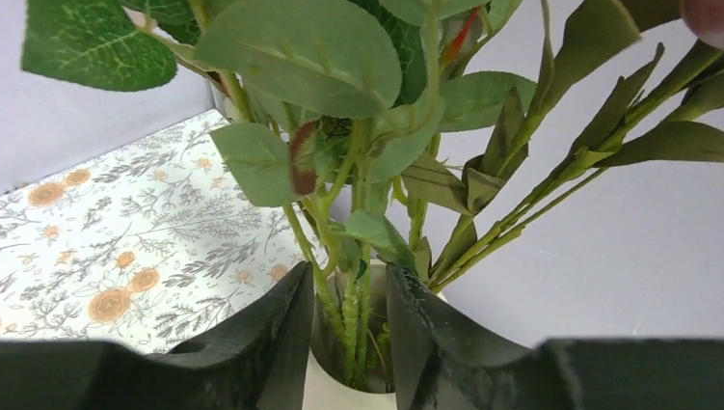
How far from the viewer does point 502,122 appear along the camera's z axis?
0.398 feet

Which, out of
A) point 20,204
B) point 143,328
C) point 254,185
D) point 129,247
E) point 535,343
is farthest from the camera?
point 20,204

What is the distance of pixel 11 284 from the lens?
1.388ft

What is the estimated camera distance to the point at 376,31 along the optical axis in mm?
94

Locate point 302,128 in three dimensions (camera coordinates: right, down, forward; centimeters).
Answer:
(-1.6, -2.1, 11.3)

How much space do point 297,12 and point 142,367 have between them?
7.5cm

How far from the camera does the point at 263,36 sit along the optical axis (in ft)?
0.296

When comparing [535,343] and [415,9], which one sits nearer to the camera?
[415,9]

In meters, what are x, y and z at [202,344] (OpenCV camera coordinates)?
(-0.030, 0.026, 0.076)

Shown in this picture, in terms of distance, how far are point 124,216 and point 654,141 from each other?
1.729 ft

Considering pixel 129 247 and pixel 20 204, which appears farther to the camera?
pixel 20 204

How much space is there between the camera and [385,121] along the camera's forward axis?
11.4cm

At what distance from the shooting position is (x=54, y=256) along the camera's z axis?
0.449 metres

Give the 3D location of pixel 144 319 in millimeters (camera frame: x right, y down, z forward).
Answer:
(-218, 115, 405)

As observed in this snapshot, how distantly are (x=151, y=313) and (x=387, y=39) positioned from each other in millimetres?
411

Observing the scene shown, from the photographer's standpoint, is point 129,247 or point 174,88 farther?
point 174,88

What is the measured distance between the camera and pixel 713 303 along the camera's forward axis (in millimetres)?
237

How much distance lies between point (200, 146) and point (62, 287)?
247 mm

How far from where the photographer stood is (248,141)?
0.120 meters

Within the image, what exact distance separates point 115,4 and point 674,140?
13.8 centimetres

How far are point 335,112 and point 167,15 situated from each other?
5.1 centimetres

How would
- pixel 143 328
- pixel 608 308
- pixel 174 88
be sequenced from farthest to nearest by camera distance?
1. pixel 174 88
2. pixel 143 328
3. pixel 608 308

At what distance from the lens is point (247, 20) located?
3.48 inches
